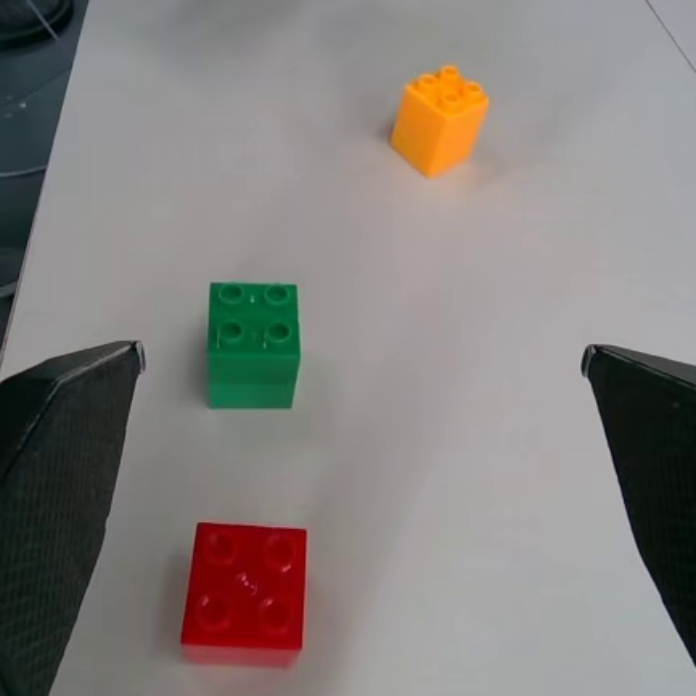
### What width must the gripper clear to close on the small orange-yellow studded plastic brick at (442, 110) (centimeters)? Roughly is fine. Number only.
4

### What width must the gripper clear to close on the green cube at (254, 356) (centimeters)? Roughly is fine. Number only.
3

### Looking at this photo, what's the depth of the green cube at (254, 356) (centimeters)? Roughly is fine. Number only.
20

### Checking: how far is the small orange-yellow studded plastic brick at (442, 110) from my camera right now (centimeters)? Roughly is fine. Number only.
29

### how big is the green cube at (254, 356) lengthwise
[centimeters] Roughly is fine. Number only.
4

